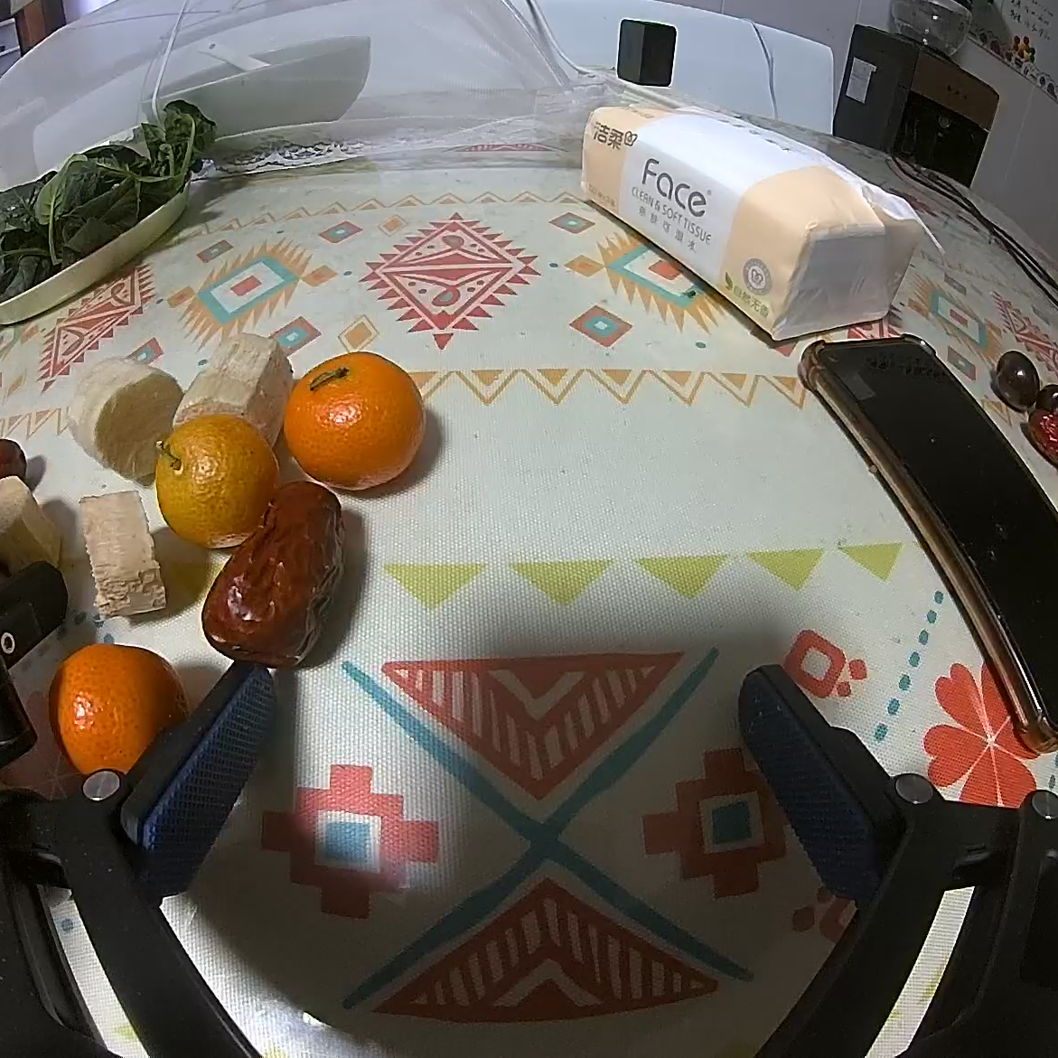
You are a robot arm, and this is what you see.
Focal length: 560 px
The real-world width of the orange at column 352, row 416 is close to 3.5 cm.
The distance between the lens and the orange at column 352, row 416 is 12.3 cm.
